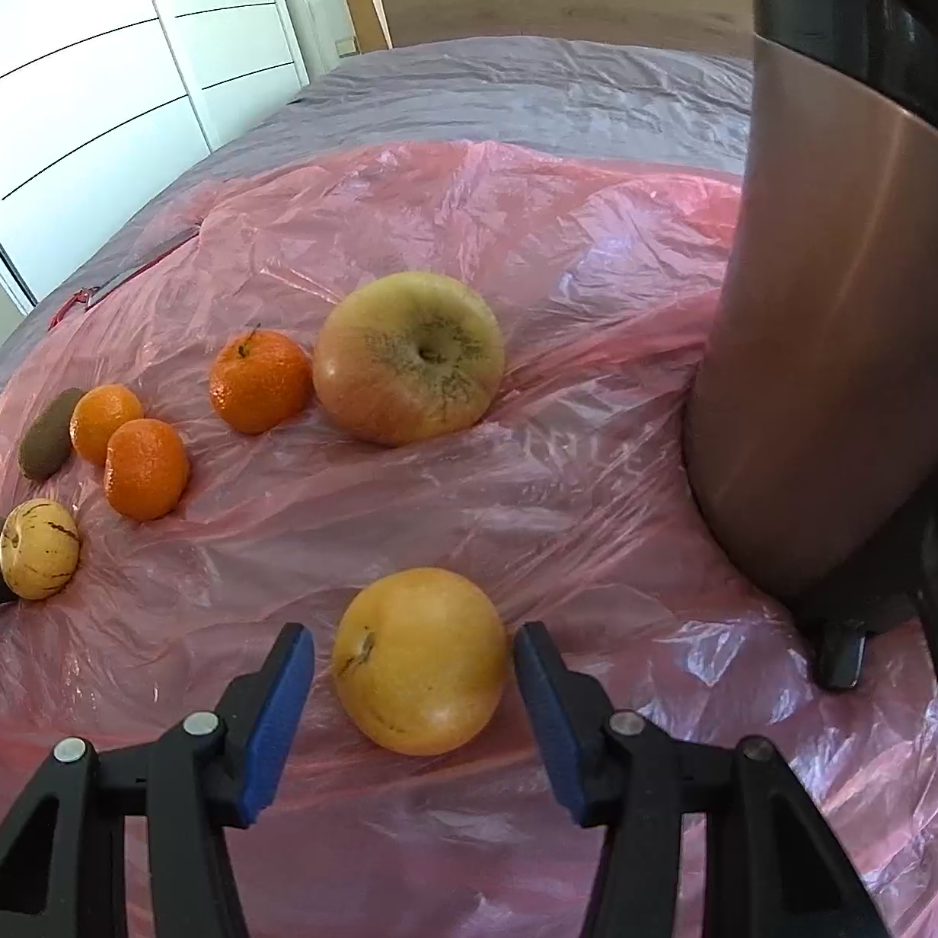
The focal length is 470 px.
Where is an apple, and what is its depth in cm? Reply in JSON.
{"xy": [409, 358], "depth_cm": 15.5}
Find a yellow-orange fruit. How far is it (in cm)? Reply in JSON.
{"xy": [420, 659], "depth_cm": 10.5}
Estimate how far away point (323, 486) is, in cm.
16.7
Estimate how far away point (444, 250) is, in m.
0.228
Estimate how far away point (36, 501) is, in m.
0.183
